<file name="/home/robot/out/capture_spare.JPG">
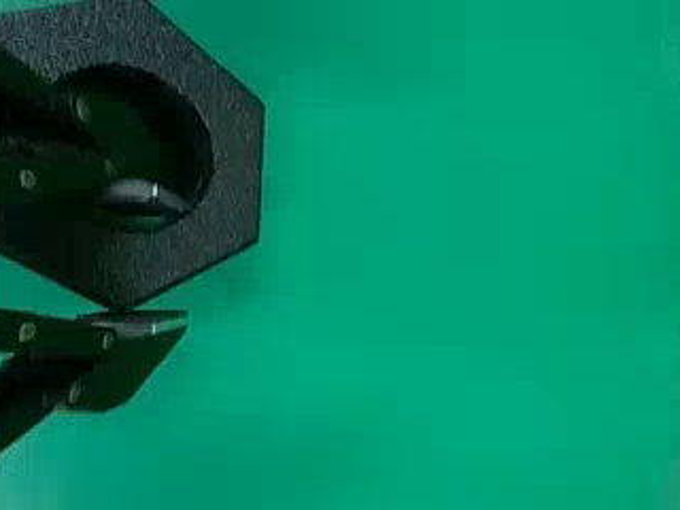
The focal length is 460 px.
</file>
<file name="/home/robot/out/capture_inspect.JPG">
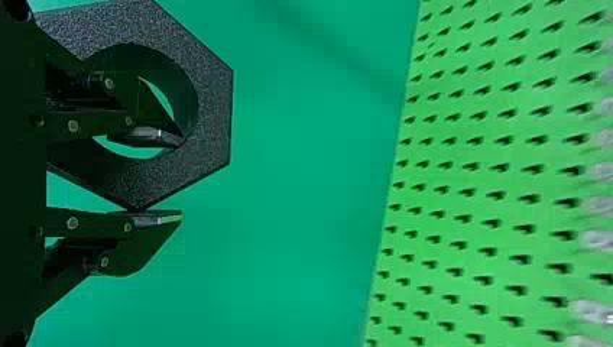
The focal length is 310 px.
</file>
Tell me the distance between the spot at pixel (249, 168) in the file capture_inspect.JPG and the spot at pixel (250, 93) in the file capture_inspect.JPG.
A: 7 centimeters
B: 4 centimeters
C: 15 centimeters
C: 15 centimeters
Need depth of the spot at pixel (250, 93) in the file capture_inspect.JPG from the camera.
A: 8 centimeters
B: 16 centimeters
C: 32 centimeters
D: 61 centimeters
D: 61 centimeters
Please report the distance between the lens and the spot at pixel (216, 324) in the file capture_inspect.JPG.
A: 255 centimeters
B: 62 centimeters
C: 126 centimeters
B: 62 centimeters
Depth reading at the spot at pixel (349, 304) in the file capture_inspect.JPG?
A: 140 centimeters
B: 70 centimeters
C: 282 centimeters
B: 70 centimeters
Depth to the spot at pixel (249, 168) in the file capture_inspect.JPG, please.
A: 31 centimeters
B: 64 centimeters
B: 64 centimeters
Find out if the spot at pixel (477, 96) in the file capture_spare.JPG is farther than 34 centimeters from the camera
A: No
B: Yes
B: Yes
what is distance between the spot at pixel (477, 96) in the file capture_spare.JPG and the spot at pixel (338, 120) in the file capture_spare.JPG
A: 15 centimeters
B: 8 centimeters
A: 15 centimeters
